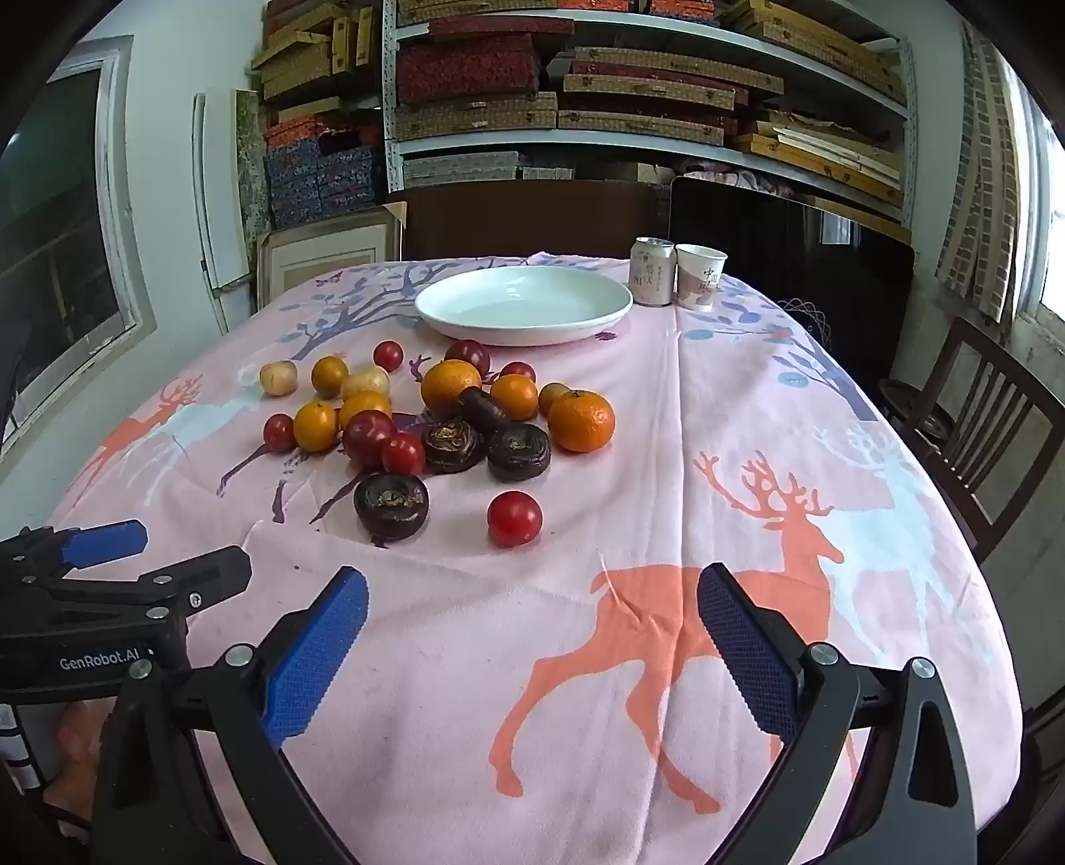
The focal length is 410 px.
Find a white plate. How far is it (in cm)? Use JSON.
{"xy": [534, 305], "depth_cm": 50.2}
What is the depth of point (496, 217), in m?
1.157
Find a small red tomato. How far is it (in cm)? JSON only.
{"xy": [516, 518], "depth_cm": 21.1}
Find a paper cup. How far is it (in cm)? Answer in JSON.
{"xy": [700, 265], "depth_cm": 46.4}
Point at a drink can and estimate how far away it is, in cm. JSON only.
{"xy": [652, 259], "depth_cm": 48.1}
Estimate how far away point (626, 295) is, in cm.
45.5
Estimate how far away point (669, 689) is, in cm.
15.1
